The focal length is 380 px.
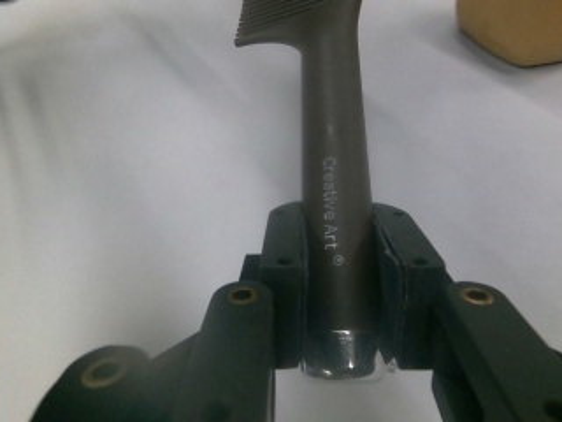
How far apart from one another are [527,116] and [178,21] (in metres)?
0.261

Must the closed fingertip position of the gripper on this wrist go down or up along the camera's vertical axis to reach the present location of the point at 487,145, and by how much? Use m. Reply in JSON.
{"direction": "up", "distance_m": 0.039}

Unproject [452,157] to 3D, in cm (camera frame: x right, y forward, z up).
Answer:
(8.4, 18.2, 2.6)

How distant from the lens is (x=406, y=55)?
0.230 m

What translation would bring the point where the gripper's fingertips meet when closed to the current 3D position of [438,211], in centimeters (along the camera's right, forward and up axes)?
(5.6, 5.7, 0.6)

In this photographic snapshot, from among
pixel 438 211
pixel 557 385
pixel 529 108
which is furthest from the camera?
pixel 529 108

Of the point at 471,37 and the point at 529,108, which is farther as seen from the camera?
the point at 471,37

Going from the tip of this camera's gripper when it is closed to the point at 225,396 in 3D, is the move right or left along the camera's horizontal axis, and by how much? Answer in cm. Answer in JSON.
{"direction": "left", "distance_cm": 2.2}

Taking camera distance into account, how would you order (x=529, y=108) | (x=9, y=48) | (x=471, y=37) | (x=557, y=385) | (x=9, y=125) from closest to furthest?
(x=557, y=385)
(x=529, y=108)
(x=471, y=37)
(x=9, y=125)
(x=9, y=48)

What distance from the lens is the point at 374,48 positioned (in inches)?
9.41

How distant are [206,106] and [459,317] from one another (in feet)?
0.707

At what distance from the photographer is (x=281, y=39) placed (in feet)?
0.441

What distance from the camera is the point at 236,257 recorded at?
0.179 metres

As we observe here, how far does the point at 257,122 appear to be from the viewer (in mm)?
226

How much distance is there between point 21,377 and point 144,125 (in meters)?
0.149

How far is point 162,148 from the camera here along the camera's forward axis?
23.1 cm

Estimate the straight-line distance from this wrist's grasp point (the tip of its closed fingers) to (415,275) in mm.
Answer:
45

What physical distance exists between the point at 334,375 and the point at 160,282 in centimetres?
12.0

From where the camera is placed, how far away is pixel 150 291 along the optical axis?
179 mm

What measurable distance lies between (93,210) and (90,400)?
182 millimetres

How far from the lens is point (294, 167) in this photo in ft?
0.655

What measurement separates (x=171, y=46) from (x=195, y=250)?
0.182m

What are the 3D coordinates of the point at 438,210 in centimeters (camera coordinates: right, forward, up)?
(7.1, 16.9, 0.0)

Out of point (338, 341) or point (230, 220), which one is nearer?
point (338, 341)

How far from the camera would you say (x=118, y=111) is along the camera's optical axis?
26.0cm

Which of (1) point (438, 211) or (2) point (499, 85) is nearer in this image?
(1) point (438, 211)

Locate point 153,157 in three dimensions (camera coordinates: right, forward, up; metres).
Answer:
(-0.074, 0.228, 0.031)
